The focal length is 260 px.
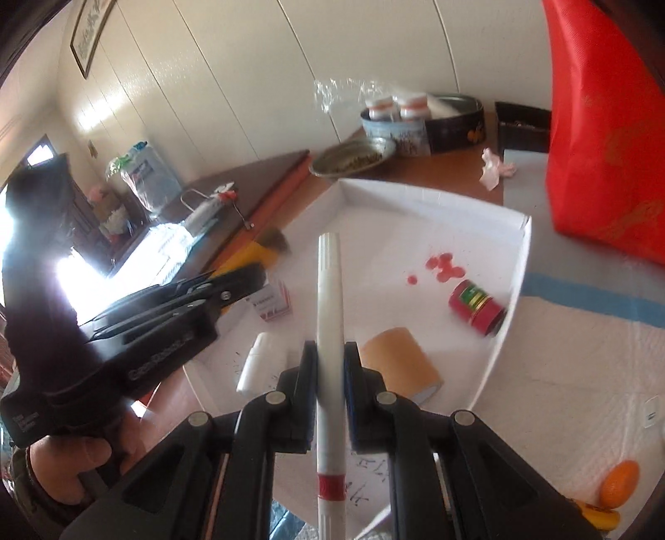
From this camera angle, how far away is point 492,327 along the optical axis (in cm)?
16.6

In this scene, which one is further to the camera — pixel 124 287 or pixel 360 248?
pixel 124 287

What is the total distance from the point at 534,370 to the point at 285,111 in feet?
2.955

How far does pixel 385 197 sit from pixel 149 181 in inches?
58.26

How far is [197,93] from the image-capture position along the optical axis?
2.424ft

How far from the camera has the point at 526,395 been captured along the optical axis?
13.6cm

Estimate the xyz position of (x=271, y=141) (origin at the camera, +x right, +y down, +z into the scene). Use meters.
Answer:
(-0.220, -0.522, 0.842)

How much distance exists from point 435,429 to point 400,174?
0.382 metres

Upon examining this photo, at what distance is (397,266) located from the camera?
0.843 ft

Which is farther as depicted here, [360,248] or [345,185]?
[345,185]

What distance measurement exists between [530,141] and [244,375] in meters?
0.493

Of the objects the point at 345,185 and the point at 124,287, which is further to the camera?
the point at 124,287

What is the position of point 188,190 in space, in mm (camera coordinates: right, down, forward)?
(-731, -465, 1112)

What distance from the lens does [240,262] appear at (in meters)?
0.153

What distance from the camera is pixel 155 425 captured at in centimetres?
22.7

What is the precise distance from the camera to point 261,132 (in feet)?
2.696

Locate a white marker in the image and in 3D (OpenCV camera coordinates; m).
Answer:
[328, 316], at (-0.001, 0.017, 0.122)

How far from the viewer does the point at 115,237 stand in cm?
210.8
